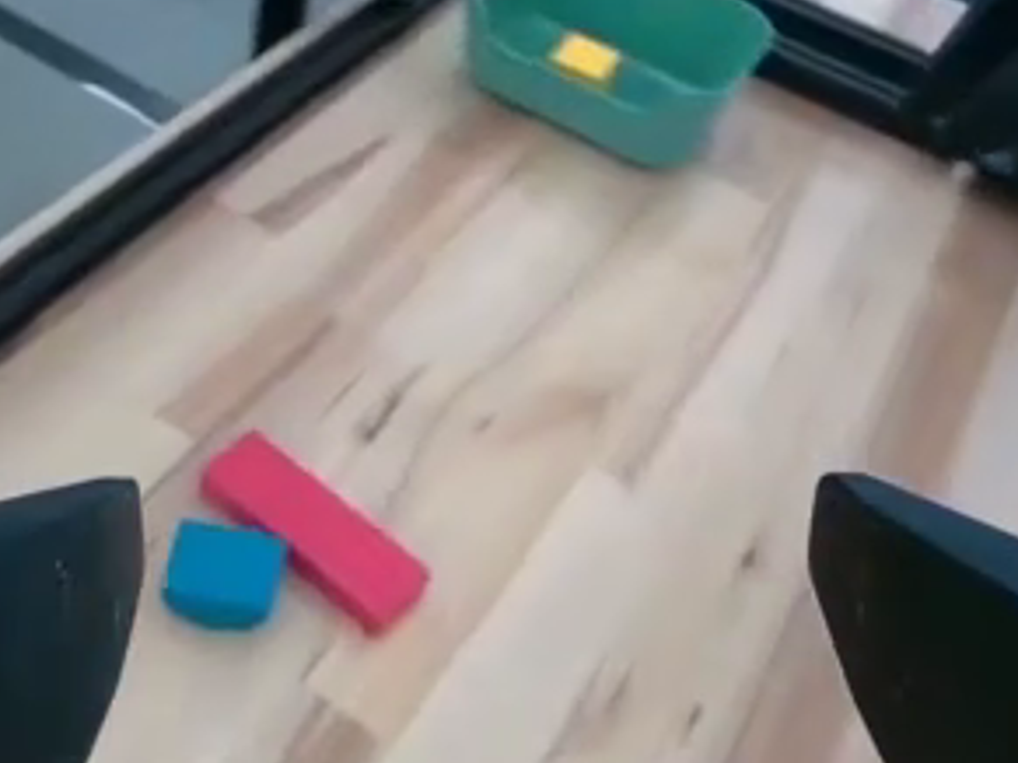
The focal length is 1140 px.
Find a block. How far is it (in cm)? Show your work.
Location: (260, 484)
Edges: (221, 454), (407, 607)
Span in the image = √((407 − 221)² + (607 − 454)²) = 241 px
Physical span ≈ 9.2 cm
Depth = focal length × physical span ÷ span in the image = 1140 × 9.2 ÷ 241 = 43.5 cm
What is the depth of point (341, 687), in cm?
39.5
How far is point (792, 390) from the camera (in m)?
0.516
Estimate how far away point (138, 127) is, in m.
1.917
